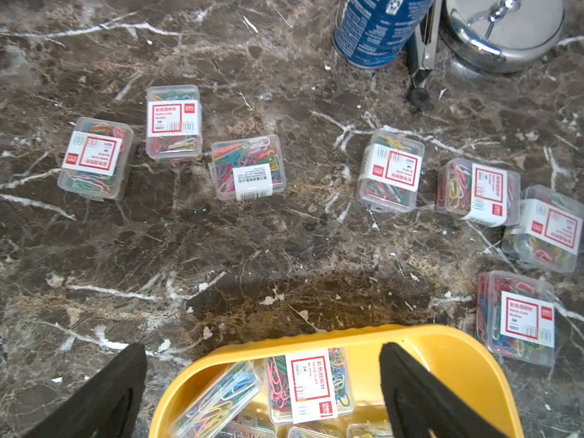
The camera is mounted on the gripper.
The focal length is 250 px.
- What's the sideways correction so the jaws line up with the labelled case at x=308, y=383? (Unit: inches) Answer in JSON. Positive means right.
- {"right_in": 1.5}
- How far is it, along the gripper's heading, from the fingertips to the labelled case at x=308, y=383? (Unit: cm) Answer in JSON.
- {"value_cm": 5.7}
